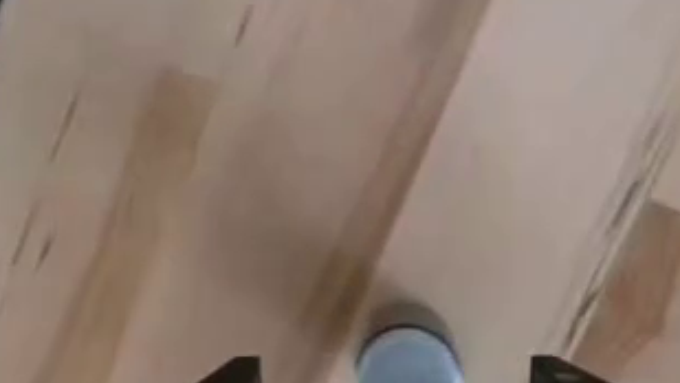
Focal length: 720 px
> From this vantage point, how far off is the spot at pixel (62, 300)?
14.8 cm
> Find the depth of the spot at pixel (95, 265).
14.7 cm
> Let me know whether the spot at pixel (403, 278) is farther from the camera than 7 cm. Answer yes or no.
yes
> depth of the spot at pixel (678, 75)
13.9 cm
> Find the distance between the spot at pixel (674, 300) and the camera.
13.9 cm
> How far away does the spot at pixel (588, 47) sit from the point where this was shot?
14.0 cm
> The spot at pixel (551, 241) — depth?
14.0 cm
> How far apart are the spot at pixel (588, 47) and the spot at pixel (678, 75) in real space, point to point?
1.8 cm
